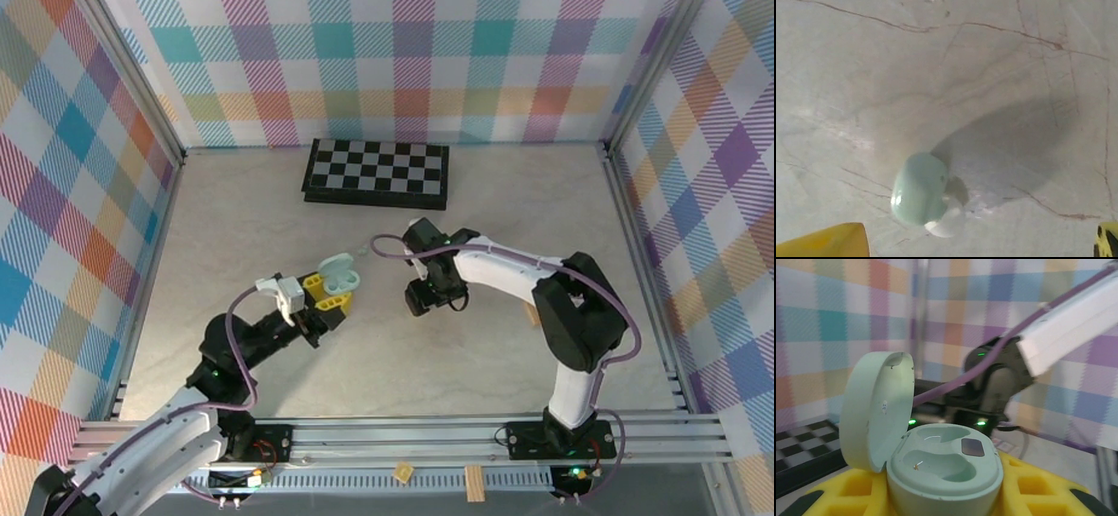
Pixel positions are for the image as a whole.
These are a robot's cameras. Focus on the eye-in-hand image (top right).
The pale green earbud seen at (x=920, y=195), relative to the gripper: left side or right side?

left

